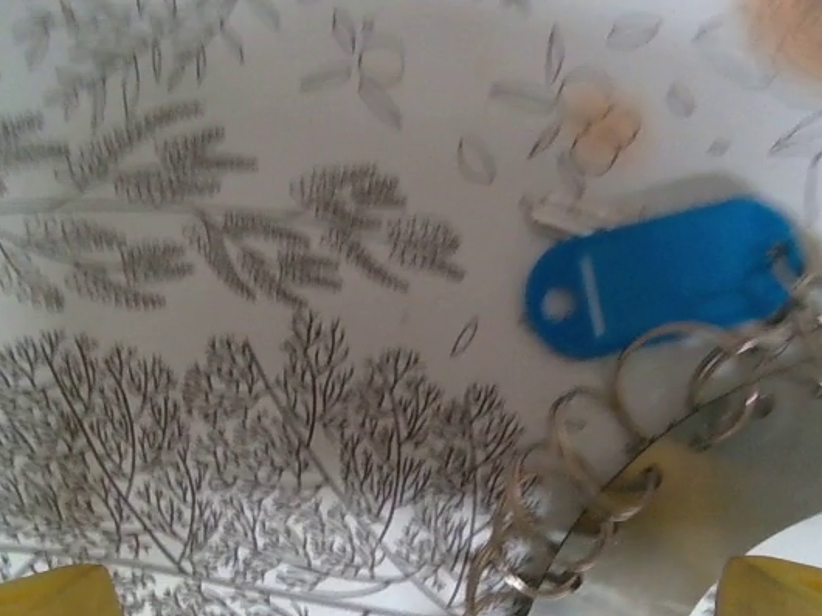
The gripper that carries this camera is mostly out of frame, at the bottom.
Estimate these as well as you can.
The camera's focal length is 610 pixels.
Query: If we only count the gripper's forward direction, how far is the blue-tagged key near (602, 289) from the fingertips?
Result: Roughly 3.3 centimeters.
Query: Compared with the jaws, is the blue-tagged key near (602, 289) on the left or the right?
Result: Pretty sure it's right.
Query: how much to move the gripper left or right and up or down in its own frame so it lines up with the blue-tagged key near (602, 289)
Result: Move the gripper 3.3 centimeters right and 3.8 centimeters up.
